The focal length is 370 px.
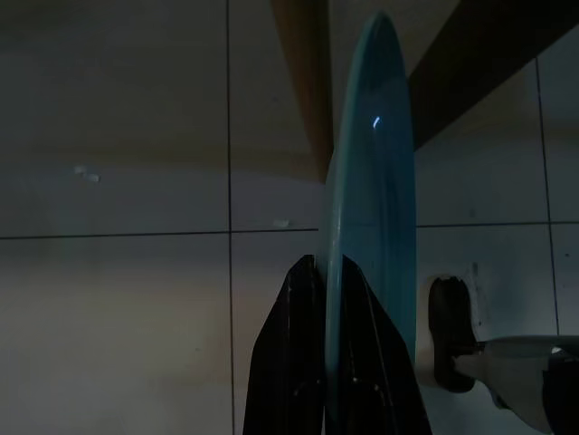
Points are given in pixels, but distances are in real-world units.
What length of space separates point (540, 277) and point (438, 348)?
0.742 feet

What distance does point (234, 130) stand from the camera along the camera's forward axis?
656 millimetres

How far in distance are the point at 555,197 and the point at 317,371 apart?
75.4 centimetres

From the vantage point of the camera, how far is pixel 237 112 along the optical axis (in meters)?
0.659

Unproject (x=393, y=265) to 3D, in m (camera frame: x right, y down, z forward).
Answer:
(0.056, 0.029, 0.211)

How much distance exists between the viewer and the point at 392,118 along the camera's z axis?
186 millimetres

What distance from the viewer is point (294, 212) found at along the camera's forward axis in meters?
0.643

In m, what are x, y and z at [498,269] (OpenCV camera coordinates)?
(0.359, 0.098, 0.642)

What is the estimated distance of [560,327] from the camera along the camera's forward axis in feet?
2.082

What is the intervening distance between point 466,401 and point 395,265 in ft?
1.825

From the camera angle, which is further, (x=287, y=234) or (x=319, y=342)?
(x=287, y=234)

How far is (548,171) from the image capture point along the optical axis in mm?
661

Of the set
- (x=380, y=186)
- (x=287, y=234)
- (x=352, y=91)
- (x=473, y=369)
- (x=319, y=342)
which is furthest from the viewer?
(x=287, y=234)

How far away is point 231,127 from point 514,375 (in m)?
0.557

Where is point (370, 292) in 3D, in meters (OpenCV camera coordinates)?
(0.017, 0.018, 0.082)

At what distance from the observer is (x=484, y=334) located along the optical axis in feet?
2.072

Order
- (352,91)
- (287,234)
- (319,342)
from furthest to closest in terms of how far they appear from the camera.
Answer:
(287,234), (352,91), (319,342)

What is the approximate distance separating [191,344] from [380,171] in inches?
21.41

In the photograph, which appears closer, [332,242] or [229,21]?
[332,242]

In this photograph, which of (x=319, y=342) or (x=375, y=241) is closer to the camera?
(x=319, y=342)

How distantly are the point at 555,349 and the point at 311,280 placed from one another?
393 mm

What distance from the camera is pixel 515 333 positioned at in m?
0.634

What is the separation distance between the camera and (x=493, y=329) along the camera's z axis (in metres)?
0.633
